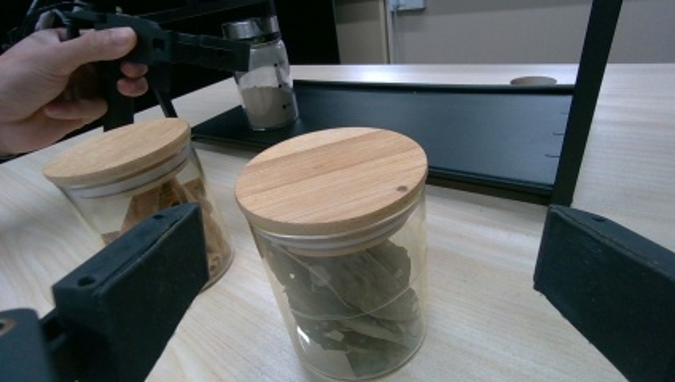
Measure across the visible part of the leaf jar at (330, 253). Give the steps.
Real size ~ 6.8 cm
Edges: (260, 253), (425, 253)
Apparent size = 425 - 260 = 165 px
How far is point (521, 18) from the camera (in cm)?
148.9
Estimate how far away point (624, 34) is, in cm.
136.7
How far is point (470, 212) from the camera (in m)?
0.24
